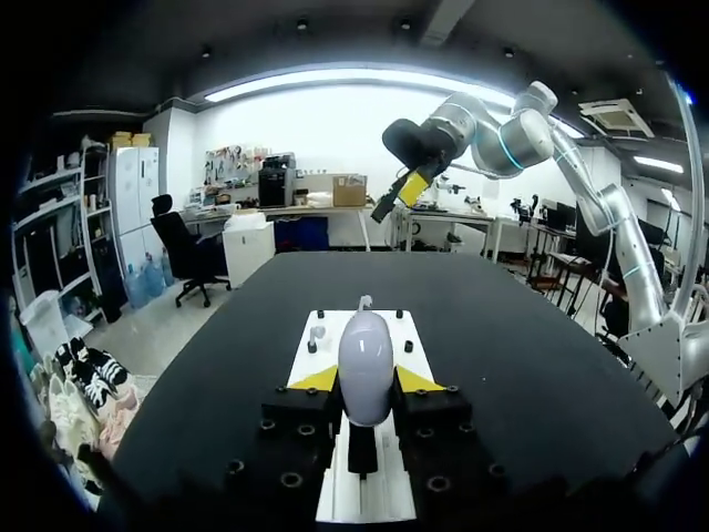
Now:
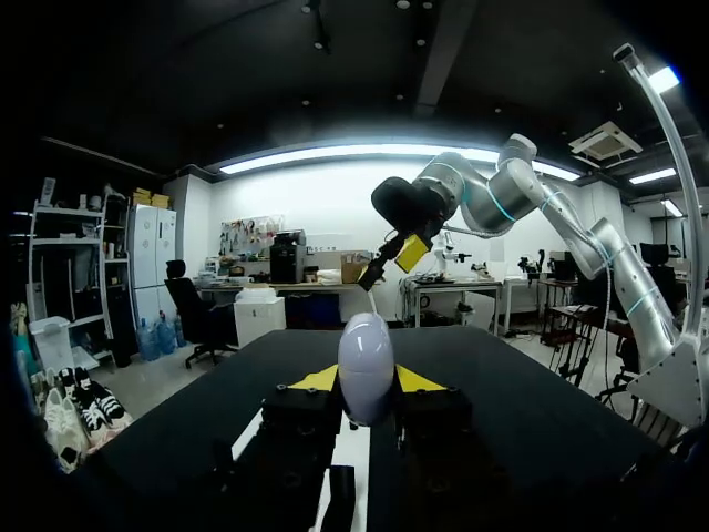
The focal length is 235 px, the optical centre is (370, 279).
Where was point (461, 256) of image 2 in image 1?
[455, 187]
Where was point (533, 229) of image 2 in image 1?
[534, 175]
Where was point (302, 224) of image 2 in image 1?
[292, 147]
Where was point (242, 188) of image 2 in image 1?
[227, 115]
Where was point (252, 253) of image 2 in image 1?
[238, 179]
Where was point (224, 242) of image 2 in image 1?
[209, 171]
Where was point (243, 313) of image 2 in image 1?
[232, 241]
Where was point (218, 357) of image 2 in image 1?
[209, 290]
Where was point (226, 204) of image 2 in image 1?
[211, 132]
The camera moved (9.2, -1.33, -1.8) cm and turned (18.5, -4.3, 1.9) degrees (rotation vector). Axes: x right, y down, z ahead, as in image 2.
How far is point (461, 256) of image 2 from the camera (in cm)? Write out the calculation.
In image 1: (455, 187)
Lens distortion: too large to triangulate
Depth: about 256.6 cm
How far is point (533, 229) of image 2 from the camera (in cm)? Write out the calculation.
In image 1: (534, 175)
Lens distortion: too large to triangulate
Depth: about 295.6 cm
